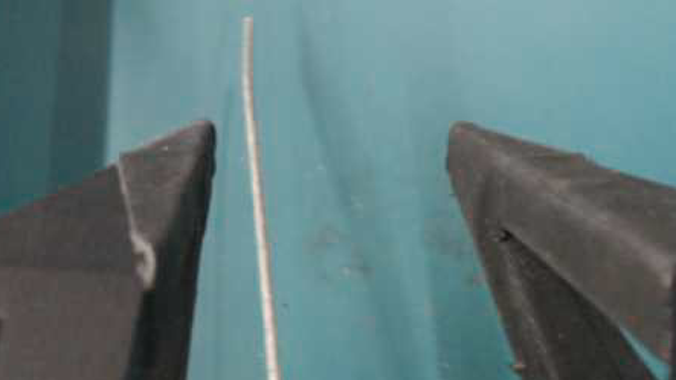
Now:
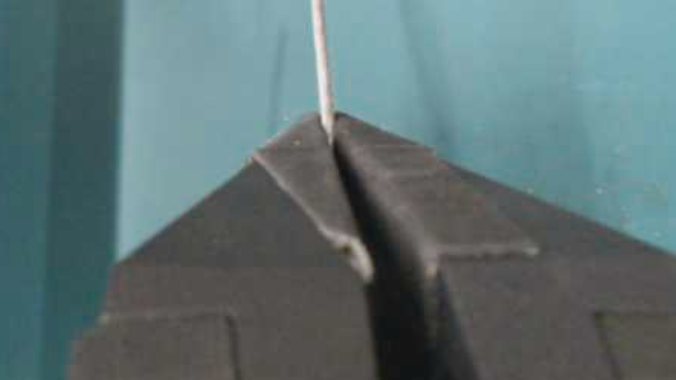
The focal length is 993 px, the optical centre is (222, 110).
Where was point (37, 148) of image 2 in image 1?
[34, 180]
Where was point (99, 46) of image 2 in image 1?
[89, 99]
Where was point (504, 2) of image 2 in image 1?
[417, 70]
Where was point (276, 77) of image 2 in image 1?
[232, 126]
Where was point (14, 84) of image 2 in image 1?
[18, 128]
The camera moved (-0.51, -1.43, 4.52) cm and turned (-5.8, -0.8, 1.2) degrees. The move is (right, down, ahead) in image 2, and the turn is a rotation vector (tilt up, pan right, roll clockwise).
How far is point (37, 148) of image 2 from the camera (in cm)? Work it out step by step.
Match in image 1: (34, 180)
Lens distortion: small
Corrected for the turn = (34, 180) rotated by (5.8, 0.8, -1.2) degrees = (49, 83)
Shift in y = 83 - 148 = -65 px
Pixels from centre = 83 - 110 = -27 px
Depth = (focal length * move down - pixels from centre * move ahead) / shift = (993 * (-1.43) - (-27) * 4.52) / (-65) = (-1419.99 - (-122.04)) / (-65) = -1297.95 / (-65) = 20.0 cm
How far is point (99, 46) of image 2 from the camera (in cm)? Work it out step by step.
Match in image 1: (89, 99)
Lens distortion: small
Corrected for the turn = (89, 99) rotated by (5.8, 0.8, -1.2) degrees = (101, 1)
Shift in y = 1 - 46 = -45 px
Pixels from centre = 1 - 110 = -109 px
Depth = (focal length * move down - pixels from centre * move ahead) / shift = (993 * (-1.43) - (-109) * 4.52) / (-45) = (-1419.99 - (-492.68)) / (-45) = -927.31 / (-45) = 20.6 cm
